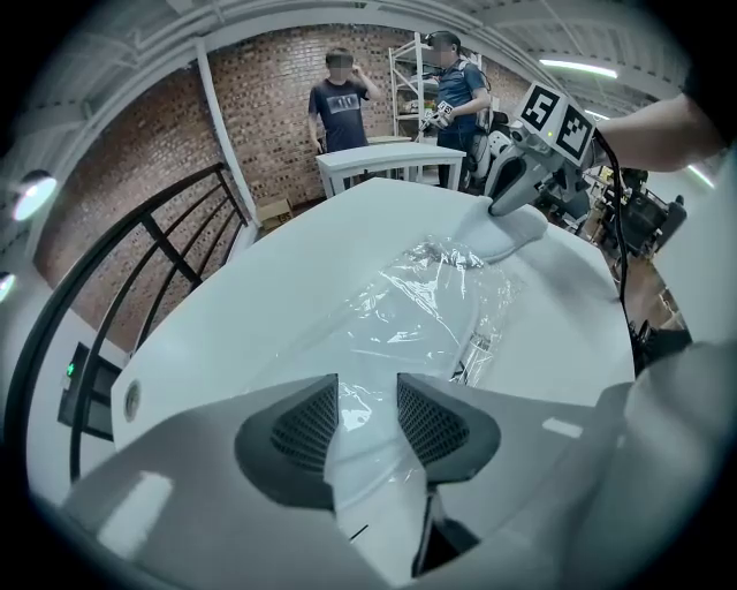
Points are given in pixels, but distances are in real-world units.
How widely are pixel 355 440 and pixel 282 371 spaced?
8.3cm

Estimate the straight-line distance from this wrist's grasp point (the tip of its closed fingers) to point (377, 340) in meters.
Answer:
0.040

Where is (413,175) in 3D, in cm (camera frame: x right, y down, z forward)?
(42.5, -105.8, 141.4)

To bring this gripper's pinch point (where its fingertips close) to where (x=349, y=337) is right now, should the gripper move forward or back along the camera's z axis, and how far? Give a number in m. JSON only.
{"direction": "forward", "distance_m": 0.044}

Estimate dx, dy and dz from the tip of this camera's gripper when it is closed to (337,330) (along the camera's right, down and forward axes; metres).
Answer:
(-0.036, -0.016, 0.049)

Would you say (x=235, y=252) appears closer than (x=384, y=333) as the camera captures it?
No

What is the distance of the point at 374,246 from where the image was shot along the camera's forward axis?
0.783 feet

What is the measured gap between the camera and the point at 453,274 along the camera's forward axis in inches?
7.37

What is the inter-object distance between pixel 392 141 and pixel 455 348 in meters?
2.289

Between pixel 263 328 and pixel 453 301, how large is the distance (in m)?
0.200

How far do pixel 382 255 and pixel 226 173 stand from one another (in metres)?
2.613

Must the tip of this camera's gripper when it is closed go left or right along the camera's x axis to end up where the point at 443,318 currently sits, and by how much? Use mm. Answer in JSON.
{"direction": "right", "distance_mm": 63}

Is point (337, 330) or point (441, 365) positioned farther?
point (337, 330)

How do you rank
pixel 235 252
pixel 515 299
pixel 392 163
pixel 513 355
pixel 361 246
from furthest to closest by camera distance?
pixel 235 252, pixel 392 163, pixel 361 246, pixel 515 299, pixel 513 355

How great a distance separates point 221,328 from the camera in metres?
0.172

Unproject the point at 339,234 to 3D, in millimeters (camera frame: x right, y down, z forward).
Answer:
(-46, -89, 268)

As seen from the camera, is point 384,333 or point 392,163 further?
point 392,163

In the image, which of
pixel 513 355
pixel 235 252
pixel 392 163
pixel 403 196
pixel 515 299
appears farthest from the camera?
pixel 235 252

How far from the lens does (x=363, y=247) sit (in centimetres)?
24.0

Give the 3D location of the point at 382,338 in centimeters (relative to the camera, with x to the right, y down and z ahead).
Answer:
(1.3, 4.2, 14.9)

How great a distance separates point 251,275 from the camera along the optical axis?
0.748 ft

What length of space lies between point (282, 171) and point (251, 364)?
256.4 centimetres

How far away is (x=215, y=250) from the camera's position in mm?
2085

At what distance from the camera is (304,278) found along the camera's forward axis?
212mm

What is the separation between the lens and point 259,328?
169mm

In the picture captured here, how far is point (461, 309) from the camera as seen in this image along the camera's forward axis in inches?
6.17

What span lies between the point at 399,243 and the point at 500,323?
0.159m
